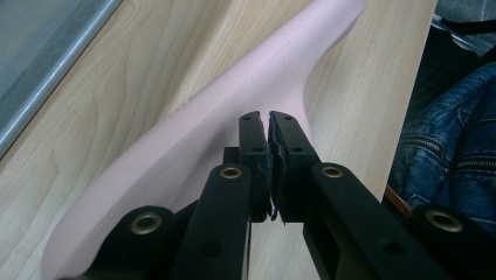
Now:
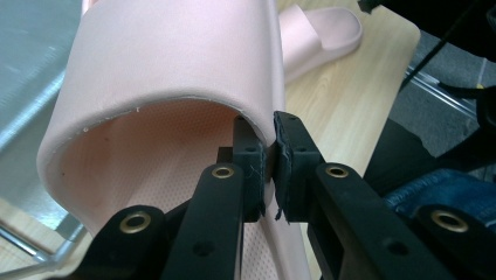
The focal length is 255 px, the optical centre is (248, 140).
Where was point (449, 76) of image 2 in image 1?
[452, 12]
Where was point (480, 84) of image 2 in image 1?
[482, 19]
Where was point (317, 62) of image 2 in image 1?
out of view
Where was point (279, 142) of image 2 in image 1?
on the gripper
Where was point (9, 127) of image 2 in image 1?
out of view
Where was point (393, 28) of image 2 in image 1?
out of view
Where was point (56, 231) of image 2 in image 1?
out of view
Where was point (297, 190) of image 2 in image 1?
on the gripper
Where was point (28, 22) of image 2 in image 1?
out of view
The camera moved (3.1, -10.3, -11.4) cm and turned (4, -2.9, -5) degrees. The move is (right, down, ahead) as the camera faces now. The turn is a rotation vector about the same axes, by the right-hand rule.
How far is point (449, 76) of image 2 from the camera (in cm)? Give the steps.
Same point in image 1: (452, 12)
Lens distortion: small
Without the rotation = (452, 12) rotated by (-4, 2.9, 5) degrees = (477, 47)
Parallax in y = 47 - 76 = -29 px
Pixels from centre = 47 - 140 = -93 px
Depth = (focal length * move down - pixels from centre * move ahead) / parallax = (255 * (-10.3) - (-93) * (-11.4)) / (-29) = (-2626.5 - 1060.2) / (-29) = -3686.7 / (-29) = 127.1 cm
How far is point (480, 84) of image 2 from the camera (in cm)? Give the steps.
Same point in image 1: (482, 19)
Lens distortion: small
Without the rotation = (482, 19) rotated by (-4, 2.9, 5) degrees = (509, 56)
Parallax in x = 509 - 480 = 29 px
Pixels from centre = 509 - 248 = 261 px
Depth = (focal length * move right - pixels from centre * move ahead) / parallax = (255 * 3.1 - 261 * (-11.4)) / 29 = (790.5 - (-2975.4)) / 29 = 3765.9 / 29 = 129.9 cm
